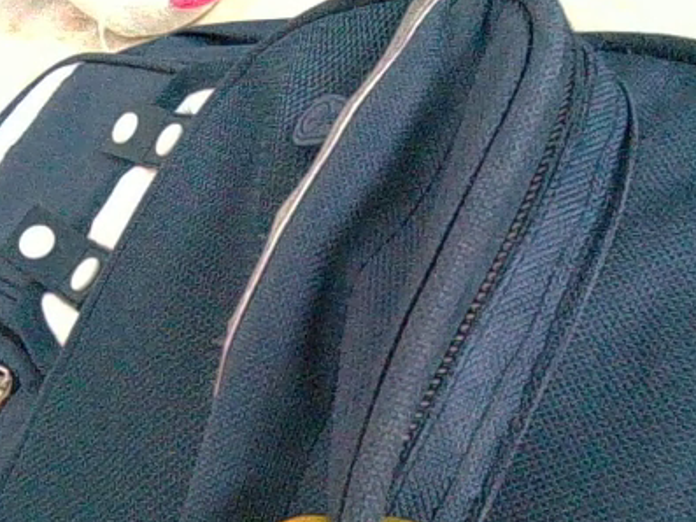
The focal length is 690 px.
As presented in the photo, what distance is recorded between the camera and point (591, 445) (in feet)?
0.352

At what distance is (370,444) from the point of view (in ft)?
0.280

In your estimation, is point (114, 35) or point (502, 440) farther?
point (114, 35)

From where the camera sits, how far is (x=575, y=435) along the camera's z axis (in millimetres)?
109

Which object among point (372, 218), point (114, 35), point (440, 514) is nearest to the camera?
point (440, 514)

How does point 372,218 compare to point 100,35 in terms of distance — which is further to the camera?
point 100,35

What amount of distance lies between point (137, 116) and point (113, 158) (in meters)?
0.020

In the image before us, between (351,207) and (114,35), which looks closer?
(351,207)

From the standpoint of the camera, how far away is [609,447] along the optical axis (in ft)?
0.350

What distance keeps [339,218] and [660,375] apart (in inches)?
2.34

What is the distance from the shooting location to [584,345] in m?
0.115

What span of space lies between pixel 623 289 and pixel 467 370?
0.039 m

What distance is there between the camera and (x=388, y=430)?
0.281 feet

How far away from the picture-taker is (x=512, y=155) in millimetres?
100

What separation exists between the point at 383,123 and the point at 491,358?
48 mm

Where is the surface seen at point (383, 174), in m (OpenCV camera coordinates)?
(0.006, -0.015, 0.124)

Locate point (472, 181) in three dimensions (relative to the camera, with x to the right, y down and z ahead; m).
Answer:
(0.018, -0.011, 0.101)

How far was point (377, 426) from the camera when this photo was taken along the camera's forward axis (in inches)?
3.41

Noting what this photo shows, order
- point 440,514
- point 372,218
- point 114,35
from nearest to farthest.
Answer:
point 440,514, point 372,218, point 114,35

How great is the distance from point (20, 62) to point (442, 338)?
45.8 cm

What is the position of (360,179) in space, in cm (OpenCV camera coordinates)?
(0.2, -1.4, 12.3)

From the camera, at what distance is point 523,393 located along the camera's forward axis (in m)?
0.107
